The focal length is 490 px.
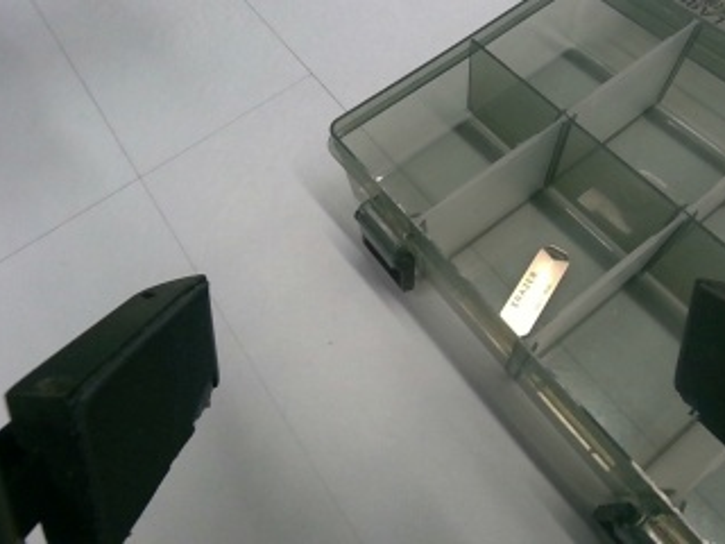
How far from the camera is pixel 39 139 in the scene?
0.804 ft

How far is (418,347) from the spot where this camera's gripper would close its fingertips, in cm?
6.7

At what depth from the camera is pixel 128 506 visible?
0.070 meters

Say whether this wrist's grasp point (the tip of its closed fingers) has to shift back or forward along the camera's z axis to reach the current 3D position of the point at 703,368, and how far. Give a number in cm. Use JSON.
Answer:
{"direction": "back", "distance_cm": 2.8}

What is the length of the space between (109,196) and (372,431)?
155 mm

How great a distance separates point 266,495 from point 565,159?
0.506 ft

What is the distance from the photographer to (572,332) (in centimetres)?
16.6

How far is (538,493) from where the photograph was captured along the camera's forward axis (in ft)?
0.491

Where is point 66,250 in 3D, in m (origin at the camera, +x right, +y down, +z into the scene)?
(-0.124, -0.009, 0.217)

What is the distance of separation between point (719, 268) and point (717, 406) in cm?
7.5

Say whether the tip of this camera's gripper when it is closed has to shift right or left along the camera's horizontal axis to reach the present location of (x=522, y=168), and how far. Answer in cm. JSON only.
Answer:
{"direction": "right", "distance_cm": 3.6}

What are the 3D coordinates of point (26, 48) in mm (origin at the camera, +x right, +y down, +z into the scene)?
(-177, -118, 273)

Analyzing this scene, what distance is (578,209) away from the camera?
0.183 m

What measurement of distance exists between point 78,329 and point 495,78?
0.186 meters

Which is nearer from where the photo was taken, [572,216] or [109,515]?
[109,515]

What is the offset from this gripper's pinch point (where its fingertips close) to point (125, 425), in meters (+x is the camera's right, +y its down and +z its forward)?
(-0.049, 0.014, -0.042)

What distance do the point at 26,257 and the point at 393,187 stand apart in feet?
0.519

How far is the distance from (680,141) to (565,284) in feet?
0.268

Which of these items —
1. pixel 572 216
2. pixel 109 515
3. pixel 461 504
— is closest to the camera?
pixel 109 515

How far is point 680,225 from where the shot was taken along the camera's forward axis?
0.448ft

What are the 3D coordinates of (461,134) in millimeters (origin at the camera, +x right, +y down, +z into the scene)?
(42, -58, 207)

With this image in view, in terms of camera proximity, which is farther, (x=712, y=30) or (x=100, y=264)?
(x=100, y=264)

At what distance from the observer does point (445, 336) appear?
0.175 metres

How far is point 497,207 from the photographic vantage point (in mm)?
175

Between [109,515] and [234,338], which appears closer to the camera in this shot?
[109,515]

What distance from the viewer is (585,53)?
8.49 inches

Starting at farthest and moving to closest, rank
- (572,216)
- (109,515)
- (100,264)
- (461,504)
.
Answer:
(100,264) > (572,216) > (461,504) > (109,515)
